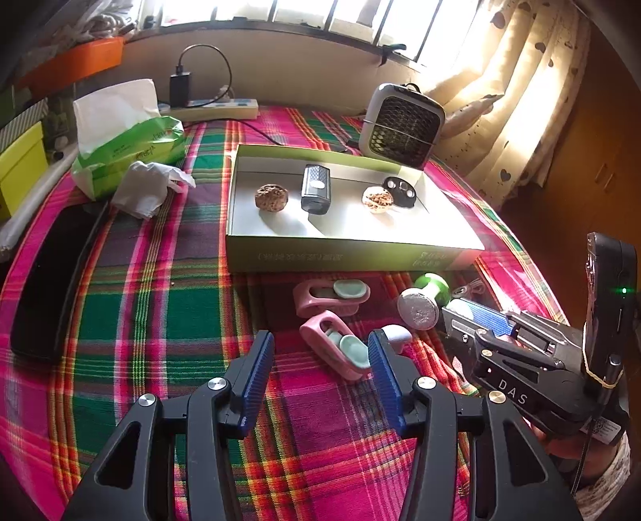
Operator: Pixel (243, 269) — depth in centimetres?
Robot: 16.4 cm
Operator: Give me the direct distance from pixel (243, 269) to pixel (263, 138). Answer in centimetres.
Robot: 25.3 cm
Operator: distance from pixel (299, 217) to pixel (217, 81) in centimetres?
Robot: 49.5 cm
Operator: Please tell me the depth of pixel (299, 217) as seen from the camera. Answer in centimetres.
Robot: 21.9 cm
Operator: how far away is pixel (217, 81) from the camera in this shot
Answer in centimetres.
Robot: 41.4 cm
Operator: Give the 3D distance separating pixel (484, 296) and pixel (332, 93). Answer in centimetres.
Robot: 58.5 cm
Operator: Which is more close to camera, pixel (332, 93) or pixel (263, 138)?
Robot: pixel (263, 138)
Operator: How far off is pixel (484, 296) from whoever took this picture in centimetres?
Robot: 22.4 cm
